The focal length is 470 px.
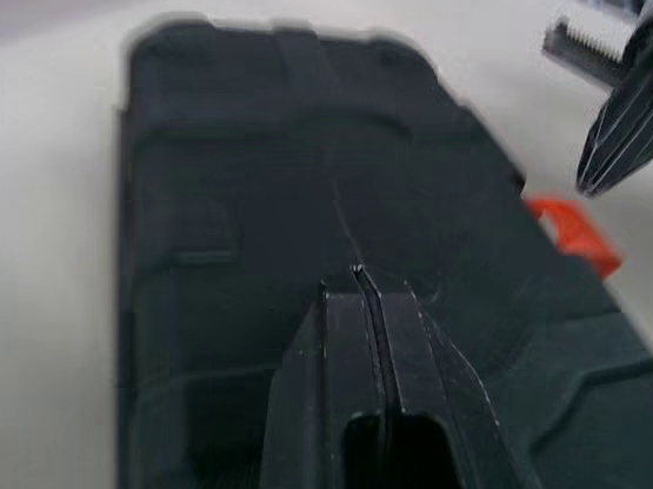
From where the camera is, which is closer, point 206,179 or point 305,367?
point 305,367

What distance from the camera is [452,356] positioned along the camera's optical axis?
0.07 meters

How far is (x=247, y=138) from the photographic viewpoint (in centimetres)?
14.8

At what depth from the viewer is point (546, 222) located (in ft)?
0.53

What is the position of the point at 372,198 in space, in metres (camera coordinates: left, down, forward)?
(-0.013, -0.014, 0.139)

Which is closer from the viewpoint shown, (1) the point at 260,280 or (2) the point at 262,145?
(1) the point at 260,280

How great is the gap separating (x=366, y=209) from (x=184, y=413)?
0.07 m

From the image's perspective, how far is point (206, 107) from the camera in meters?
0.16

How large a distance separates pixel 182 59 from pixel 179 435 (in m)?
0.14

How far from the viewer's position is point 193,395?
88mm

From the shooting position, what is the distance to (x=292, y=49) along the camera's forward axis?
0.635 ft

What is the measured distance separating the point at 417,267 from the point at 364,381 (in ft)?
0.21

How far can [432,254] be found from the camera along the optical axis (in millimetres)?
127

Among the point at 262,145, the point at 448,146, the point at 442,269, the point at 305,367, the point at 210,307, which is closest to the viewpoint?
the point at 305,367

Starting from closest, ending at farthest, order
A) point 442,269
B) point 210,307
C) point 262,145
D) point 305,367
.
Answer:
point 305,367, point 210,307, point 442,269, point 262,145

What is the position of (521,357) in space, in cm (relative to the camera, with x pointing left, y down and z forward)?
(-4.6, 2.7, 11.0)

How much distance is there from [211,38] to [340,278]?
0.14m

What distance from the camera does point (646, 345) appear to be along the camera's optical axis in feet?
0.41

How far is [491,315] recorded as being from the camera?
11.7 centimetres

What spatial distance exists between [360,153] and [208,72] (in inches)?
2.57

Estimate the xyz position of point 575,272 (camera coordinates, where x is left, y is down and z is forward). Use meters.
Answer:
(-0.074, 0.008, 0.139)

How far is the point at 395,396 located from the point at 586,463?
66 mm

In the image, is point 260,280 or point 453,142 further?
point 453,142
